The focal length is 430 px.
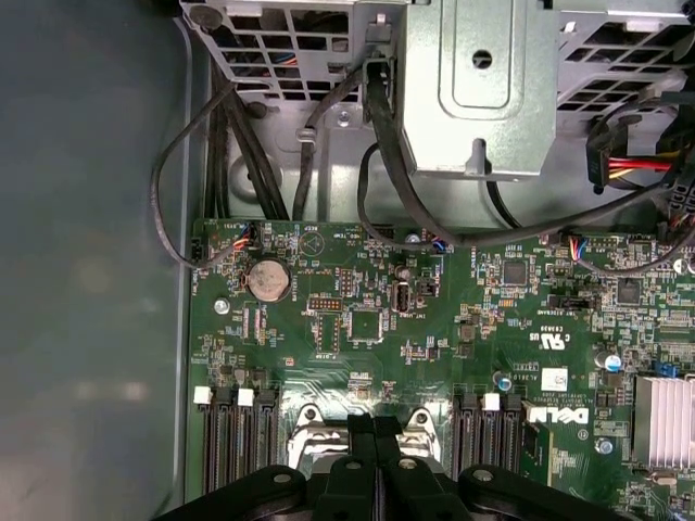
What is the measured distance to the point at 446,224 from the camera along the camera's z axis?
228 millimetres

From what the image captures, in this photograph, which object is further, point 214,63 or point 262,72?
point 214,63

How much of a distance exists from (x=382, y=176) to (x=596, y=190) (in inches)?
4.53

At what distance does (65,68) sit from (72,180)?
0.103ft

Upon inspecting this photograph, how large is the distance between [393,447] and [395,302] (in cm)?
9.0

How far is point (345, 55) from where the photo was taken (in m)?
0.171

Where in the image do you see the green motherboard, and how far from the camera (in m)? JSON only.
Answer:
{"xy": [357, 325], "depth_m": 0.216}

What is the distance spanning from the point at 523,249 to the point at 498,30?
0.113m

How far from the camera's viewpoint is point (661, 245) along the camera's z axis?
0.211 meters

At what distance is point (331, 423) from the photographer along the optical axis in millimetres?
215

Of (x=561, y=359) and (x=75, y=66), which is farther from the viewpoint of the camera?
(x=561, y=359)

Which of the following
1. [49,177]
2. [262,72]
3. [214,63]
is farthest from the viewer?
[214,63]

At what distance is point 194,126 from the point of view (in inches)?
7.48

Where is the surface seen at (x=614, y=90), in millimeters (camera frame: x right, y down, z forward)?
(121, -80, 193)

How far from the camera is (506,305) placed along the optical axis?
8.47 inches

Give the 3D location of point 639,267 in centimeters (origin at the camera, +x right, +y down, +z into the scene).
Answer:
(14.1, 0.1, 20.5)

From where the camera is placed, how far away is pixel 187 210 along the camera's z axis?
211 millimetres

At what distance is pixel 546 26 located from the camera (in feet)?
0.436
